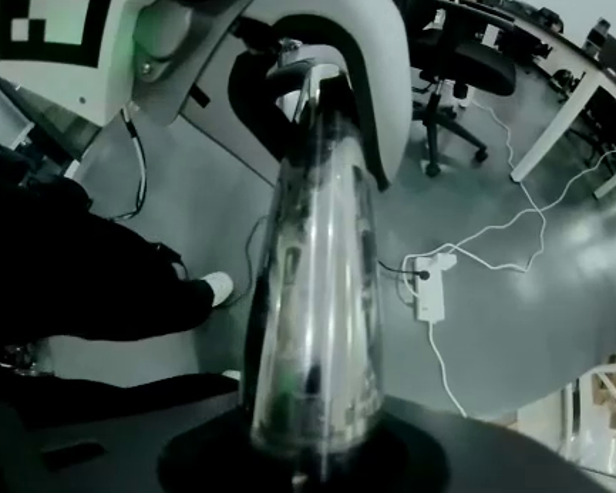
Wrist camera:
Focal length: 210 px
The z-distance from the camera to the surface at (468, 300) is 68 centimeters.
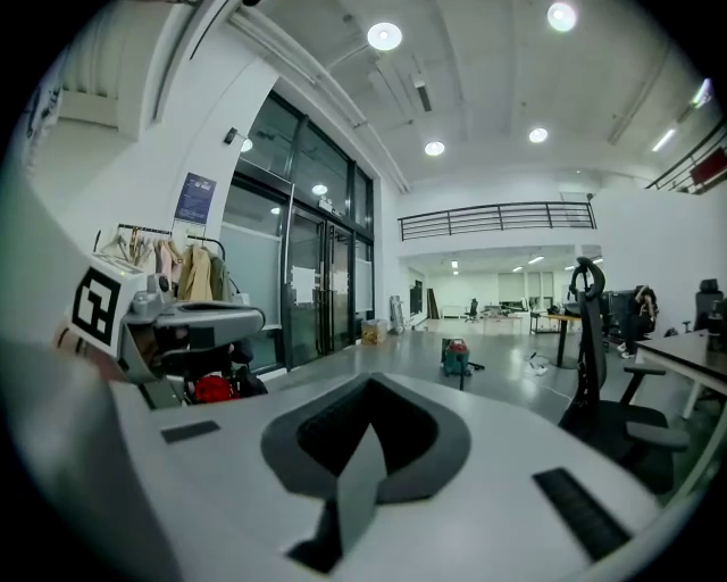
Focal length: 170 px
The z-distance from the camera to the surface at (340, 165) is 362 centimeters.
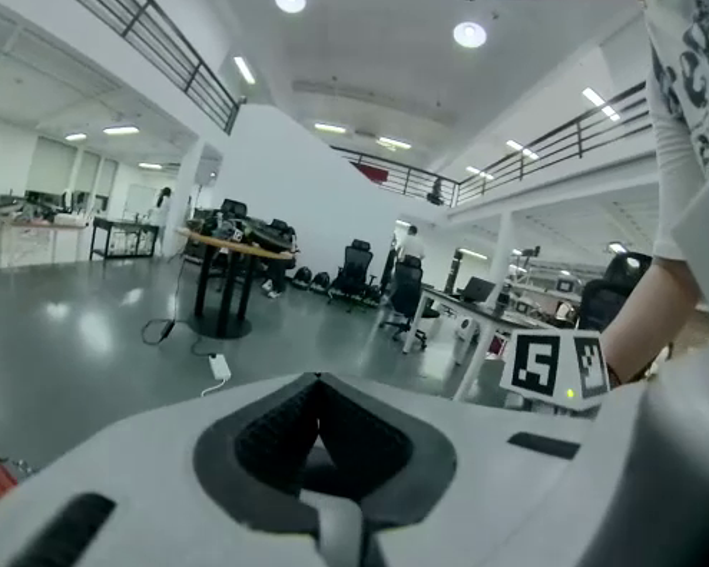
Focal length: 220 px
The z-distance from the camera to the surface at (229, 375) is 113 centimeters.
